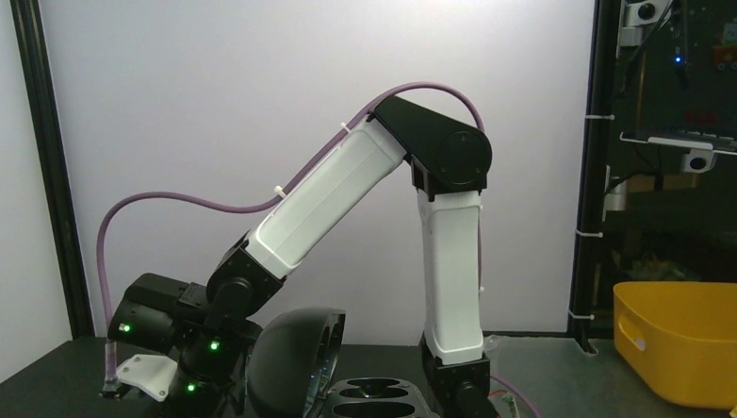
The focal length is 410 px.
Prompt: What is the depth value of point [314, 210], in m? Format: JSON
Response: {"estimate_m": 0.399}

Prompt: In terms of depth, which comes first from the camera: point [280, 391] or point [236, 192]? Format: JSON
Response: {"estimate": "point [280, 391]"}

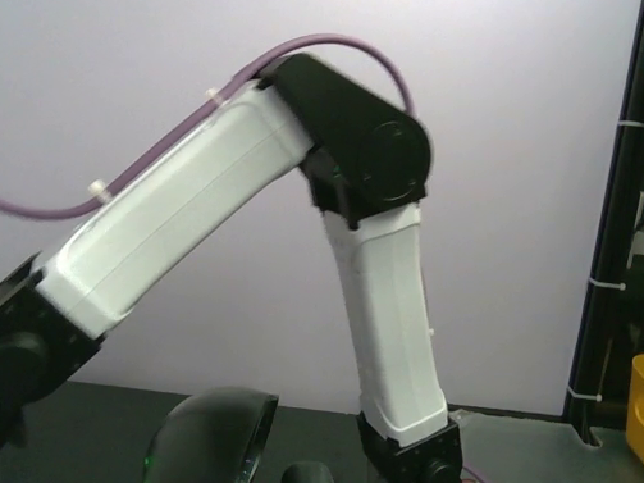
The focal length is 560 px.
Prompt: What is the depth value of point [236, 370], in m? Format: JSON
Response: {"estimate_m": 0.822}

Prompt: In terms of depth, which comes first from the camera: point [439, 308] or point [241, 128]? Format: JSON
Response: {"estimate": "point [241, 128]"}

